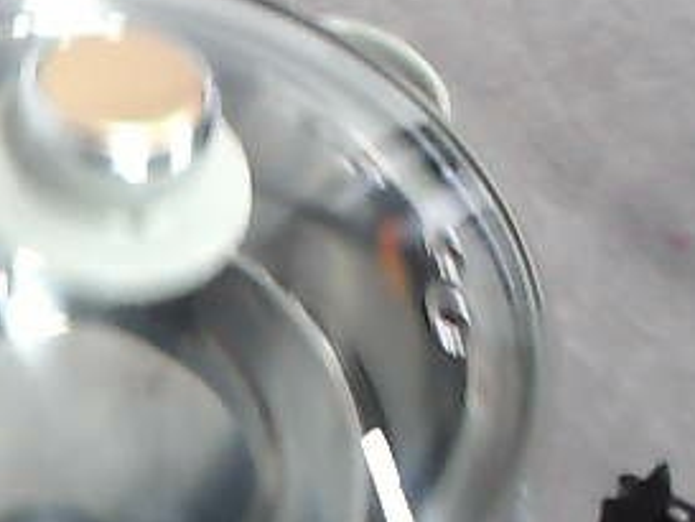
Query: Seen from the camera, which is farther off, the point at x=602, y=464 or the knob at x=105, y=143?
Result: The point at x=602, y=464.
Query: Seen from the camera, which is farther off, the point at x=451, y=283 or the point at x=650, y=6?
Result: The point at x=650, y=6.
Query: Seen from the camera, which is farther off, the point at x=334, y=416 or the point at x=176, y=54?
Result: The point at x=334, y=416.
Query: Seen from the camera, which is farther off, the point at x=291, y=314 or the point at x=635, y=235?
Result: The point at x=635, y=235.
Query: Any idea how far the knob at x=105, y=143 is from the point at x=602, y=464?
Result: 28.9 cm.
Query: how far away is the point at x=334, y=416 from the point at x=451, y=283
Result: 8.2 cm.
